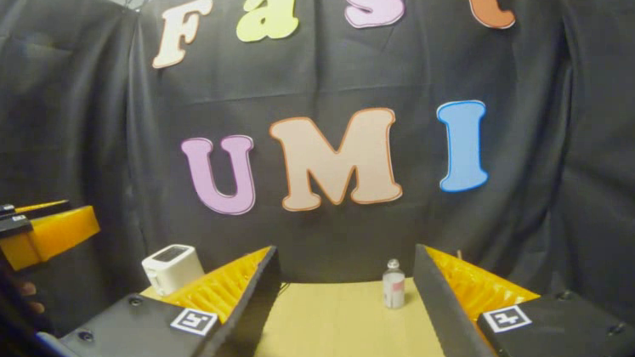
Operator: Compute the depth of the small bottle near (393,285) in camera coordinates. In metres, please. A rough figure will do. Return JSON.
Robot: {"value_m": 0.68}
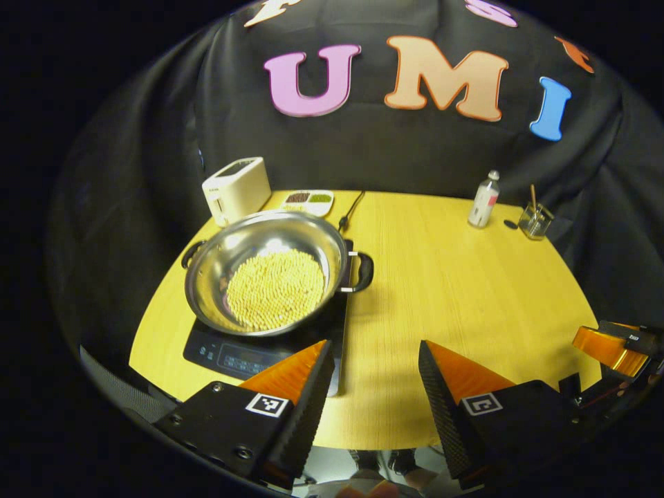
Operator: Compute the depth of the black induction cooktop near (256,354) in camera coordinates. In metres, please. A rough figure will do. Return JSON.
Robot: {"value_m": 0.28}
